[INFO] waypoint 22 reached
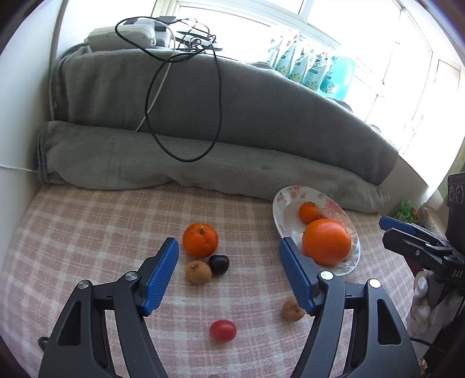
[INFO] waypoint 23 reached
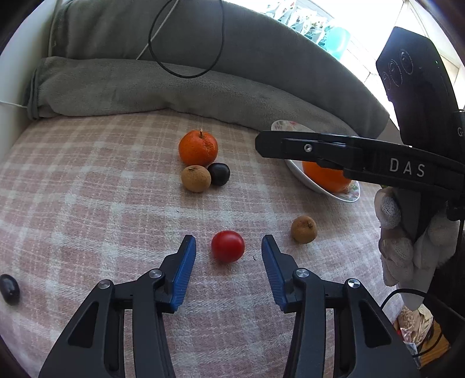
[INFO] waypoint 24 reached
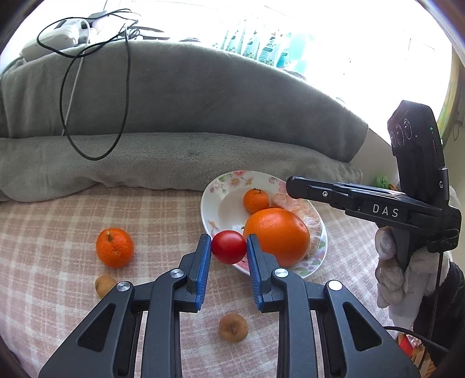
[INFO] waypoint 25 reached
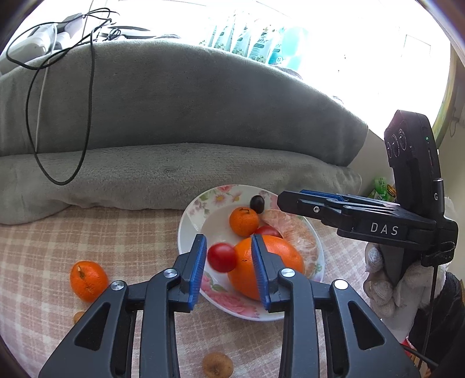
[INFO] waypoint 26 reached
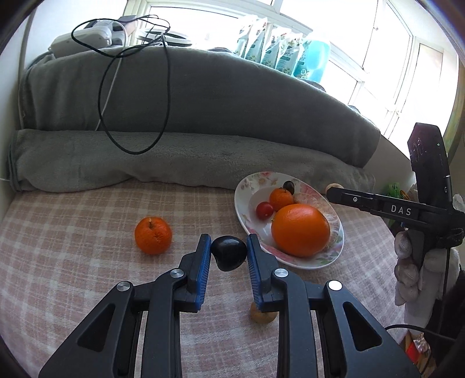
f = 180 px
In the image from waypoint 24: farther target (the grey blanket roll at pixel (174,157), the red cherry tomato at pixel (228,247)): the grey blanket roll
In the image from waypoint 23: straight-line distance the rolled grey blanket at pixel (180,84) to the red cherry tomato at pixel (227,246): 21.3 centimetres
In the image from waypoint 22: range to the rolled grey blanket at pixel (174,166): 23.9 centimetres
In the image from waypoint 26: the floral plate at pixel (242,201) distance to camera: 24.1 centimetres
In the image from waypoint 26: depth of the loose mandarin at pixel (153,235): 16.4 centimetres
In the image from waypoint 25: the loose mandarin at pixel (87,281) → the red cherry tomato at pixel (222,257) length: 12.2 centimetres
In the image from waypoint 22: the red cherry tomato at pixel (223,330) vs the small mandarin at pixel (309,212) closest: the red cherry tomato
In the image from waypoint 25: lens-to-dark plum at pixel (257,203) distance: 23.2 centimetres
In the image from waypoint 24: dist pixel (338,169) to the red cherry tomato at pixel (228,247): 37.5 centimetres
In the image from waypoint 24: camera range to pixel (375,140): 40.0 centimetres
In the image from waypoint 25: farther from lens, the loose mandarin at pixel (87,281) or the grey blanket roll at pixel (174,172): the grey blanket roll
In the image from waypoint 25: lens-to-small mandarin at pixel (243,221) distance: 20.5 centimetres
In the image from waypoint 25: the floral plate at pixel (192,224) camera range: 19.0 centimetres
